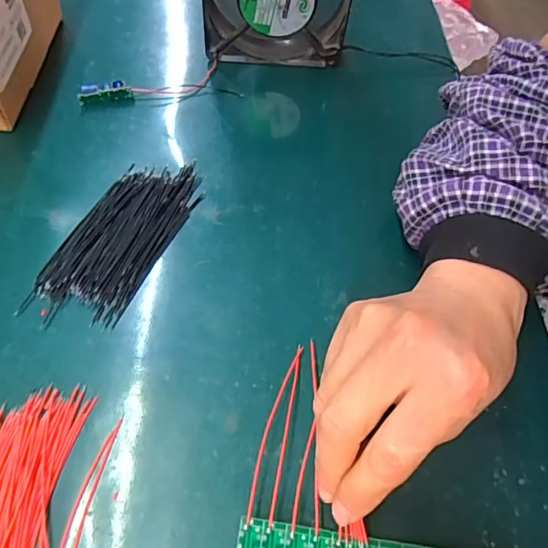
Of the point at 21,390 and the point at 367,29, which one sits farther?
the point at 367,29

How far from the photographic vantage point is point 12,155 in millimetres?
349

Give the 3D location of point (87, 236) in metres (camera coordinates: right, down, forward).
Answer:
(-0.122, -0.026, 0.308)

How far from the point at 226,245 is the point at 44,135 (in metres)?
0.18

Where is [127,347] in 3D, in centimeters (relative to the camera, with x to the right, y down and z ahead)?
(-8.6, 4.2, 28.2)

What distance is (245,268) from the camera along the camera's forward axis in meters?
0.31

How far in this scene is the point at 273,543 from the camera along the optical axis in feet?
0.75

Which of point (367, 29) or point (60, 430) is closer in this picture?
point (60, 430)

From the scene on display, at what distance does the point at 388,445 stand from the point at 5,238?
27.1 cm

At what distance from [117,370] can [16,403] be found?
0.05 meters

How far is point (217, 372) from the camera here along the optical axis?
28.0 centimetres

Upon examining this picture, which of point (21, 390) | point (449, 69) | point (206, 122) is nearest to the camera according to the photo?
point (21, 390)

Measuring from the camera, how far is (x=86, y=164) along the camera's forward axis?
1.151 feet

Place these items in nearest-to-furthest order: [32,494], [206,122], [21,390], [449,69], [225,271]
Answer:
[32,494] < [21,390] < [225,271] < [206,122] < [449,69]

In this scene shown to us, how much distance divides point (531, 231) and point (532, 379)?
85 millimetres

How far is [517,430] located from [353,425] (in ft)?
0.39

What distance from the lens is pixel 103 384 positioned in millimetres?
271

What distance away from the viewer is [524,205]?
0.26 metres

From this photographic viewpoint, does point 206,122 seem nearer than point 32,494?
No

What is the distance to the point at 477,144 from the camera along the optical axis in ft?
0.94

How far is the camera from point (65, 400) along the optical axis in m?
0.26

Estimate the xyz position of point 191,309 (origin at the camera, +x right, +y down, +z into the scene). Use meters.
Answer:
(-0.051, 0.021, 0.296)

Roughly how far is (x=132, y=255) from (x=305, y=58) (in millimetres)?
244
